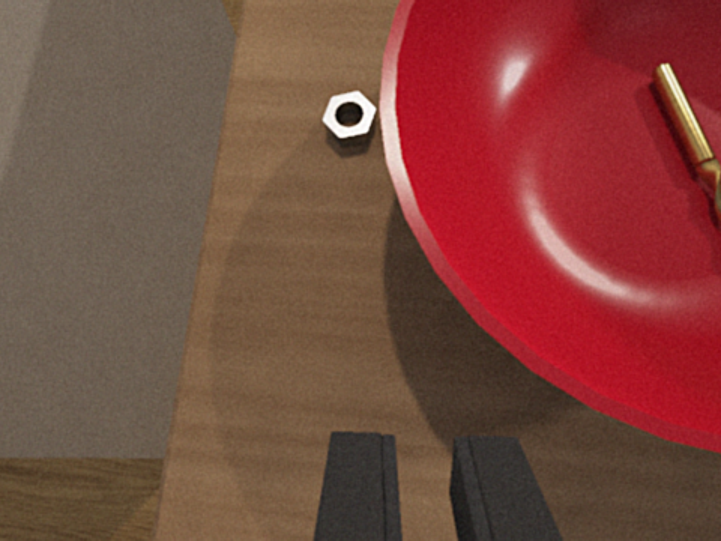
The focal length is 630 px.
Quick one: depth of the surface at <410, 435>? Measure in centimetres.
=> 16
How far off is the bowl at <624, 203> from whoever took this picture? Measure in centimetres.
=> 17
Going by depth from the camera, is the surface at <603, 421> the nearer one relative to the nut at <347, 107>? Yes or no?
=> yes
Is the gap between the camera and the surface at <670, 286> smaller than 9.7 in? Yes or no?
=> yes
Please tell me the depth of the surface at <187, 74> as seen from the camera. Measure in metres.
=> 0.96
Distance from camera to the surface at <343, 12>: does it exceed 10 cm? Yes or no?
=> yes
